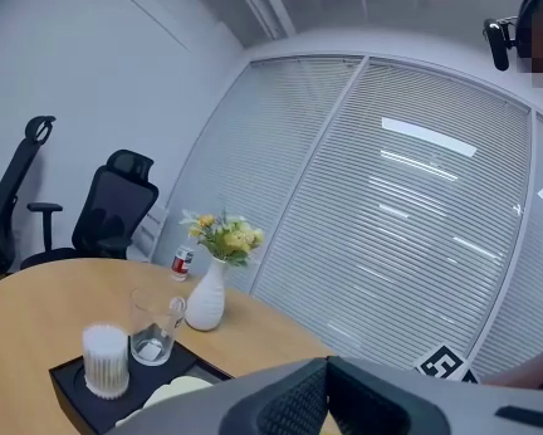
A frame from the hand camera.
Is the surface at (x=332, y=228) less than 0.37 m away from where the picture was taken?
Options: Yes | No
No
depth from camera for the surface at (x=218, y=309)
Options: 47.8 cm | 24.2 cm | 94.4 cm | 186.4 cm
47.8 cm
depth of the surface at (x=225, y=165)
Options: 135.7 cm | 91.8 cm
135.7 cm
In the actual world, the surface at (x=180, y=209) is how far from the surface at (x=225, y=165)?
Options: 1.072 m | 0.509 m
0.509 m
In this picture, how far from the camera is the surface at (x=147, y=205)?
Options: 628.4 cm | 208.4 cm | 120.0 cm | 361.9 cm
120.0 cm
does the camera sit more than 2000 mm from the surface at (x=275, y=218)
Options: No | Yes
No
